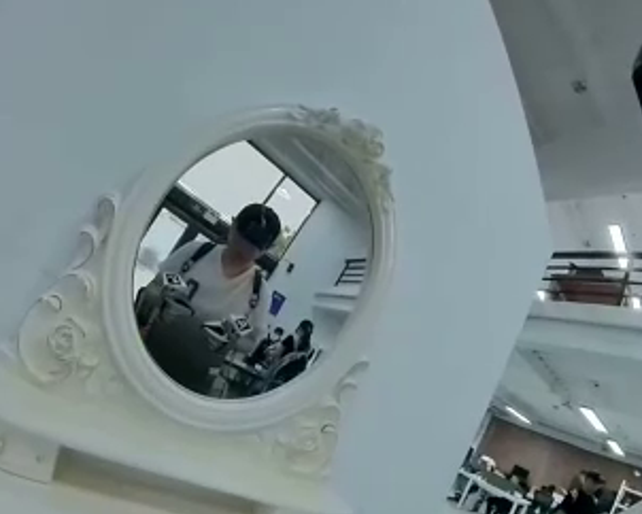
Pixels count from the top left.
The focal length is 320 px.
true distance the spot at pixel [404, 153] to the spot at pixel [594, 287]: 300 cm
the spot at pixel [515, 275] z-depth: 102 cm
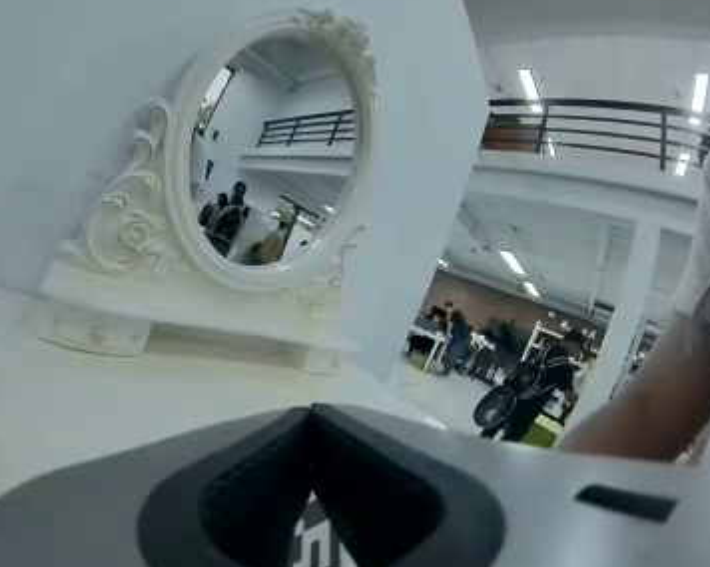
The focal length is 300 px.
true distance the spot at pixel [459, 198] to the spot at pixel [399, 216]: 46 cm
the spot at pixel [399, 216] z-depth: 98 cm
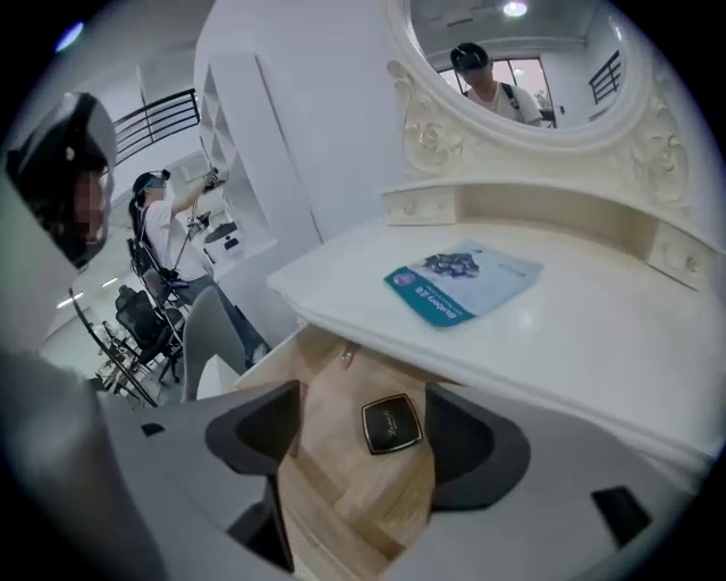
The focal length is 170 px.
true distance the spot at pixel [324, 146] to the black square makeup compact at pixel [391, 423]: 87 cm
the black square makeup compact at pixel [391, 423] z-depth: 18 cm
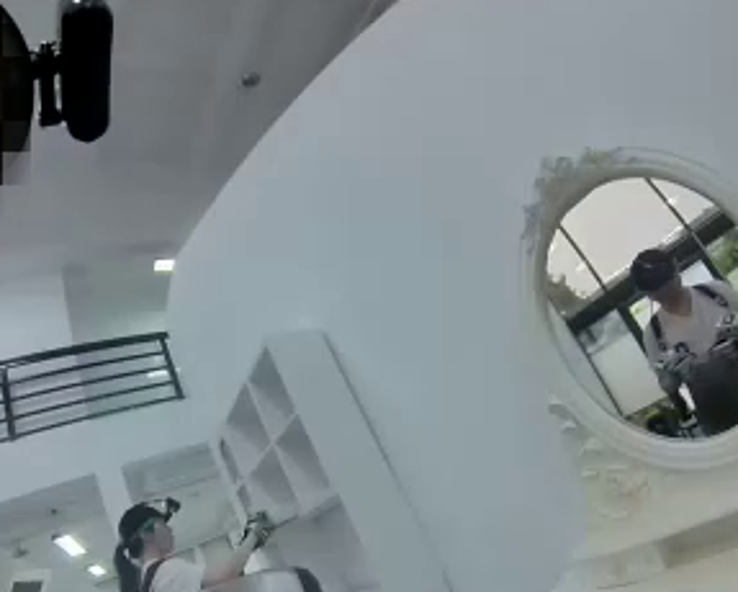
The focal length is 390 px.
true distance the spot at pixel [243, 395] to the spot at pixel [57, 528]: 301 cm
the spot at pixel [482, 534] z-depth: 99 cm
